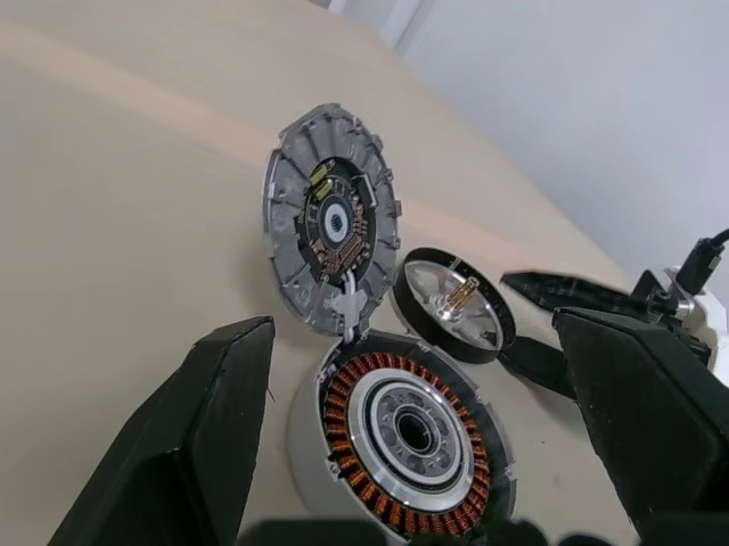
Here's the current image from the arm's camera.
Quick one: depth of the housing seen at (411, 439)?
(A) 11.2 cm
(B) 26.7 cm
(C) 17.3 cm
C
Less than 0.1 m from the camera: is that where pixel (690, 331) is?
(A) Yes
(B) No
B
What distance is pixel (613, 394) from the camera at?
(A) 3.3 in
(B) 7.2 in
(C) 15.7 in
A
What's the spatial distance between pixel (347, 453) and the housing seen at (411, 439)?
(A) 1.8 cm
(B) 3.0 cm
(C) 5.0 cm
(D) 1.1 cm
B
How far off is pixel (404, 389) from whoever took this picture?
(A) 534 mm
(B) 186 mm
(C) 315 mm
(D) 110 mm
B
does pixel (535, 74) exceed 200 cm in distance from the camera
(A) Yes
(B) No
B
